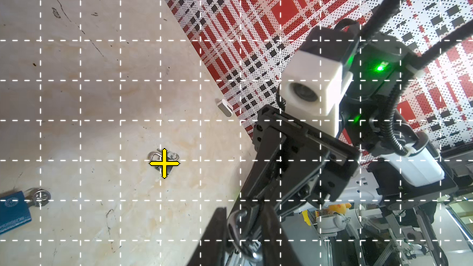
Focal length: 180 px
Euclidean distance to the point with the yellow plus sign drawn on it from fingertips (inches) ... 13.3
